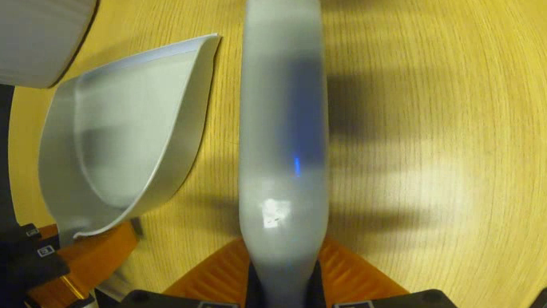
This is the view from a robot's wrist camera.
The estimated depth of the dustpan at [123, 140] from the camera is 18.8 cm.
The range from the camera to the desktop at [482, 84] is 11.0 cm.
In camera coordinates, the spot at pixel [102, 160] has a depth of 19.7 cm.
The depth of the spot at pixel [116, 240] is 15.7 cm.
The real-world distance between the spot at pixel [138, 152] and the desktop at [482, 84] is approximately 24.9 cm.
Checking the spot at pixel [450, 63] against the spot at pixel [179, 27], the farther from the camera turns out to be the spot at pixel [179, 27].
distance from the spot at pixel [102, 160] to the dustpan at [123, 140] is roughly 3.7 cm
